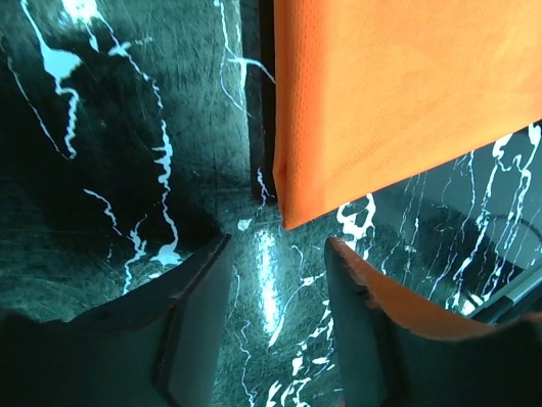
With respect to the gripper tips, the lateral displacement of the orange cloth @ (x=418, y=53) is 54 mm right.
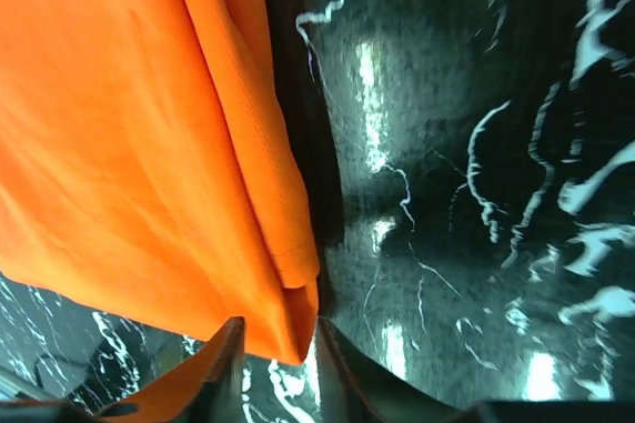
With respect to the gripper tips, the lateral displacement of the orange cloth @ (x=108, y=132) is 64 mm left.
